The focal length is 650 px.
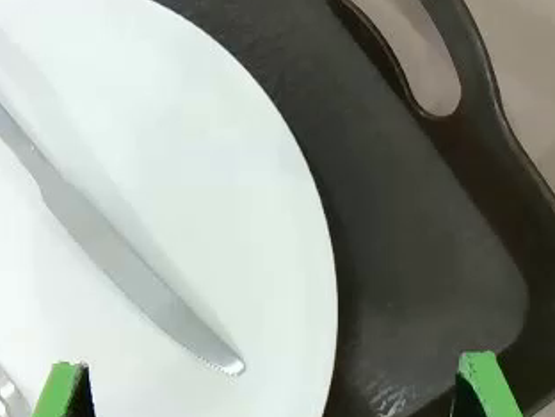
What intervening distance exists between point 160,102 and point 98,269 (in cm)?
6.6

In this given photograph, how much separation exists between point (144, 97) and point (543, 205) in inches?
5.73

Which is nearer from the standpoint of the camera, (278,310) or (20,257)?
(278,310)

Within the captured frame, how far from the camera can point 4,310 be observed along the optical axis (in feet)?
0.787

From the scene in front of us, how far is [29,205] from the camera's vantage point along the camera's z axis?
0.240 m

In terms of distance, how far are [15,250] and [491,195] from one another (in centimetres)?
18.4

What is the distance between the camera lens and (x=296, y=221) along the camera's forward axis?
8.62 inches

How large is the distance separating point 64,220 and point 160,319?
0.170 feet

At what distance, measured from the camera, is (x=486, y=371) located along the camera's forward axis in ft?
0.412

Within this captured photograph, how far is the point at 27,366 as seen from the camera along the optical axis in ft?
0.774

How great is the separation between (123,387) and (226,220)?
7.5 cm

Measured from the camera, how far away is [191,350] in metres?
0.228

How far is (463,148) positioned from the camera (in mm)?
231

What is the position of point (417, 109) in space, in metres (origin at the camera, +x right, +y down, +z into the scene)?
(0.053, -0.037, 0.238)

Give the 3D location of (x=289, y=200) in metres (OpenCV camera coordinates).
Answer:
(0.004, -0.003, 0.220)

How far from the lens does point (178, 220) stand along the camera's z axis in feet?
0.753

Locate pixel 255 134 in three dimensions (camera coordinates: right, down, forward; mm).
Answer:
(-8, -25, 222)

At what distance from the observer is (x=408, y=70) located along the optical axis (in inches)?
9.55

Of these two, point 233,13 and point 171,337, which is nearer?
point 171,337
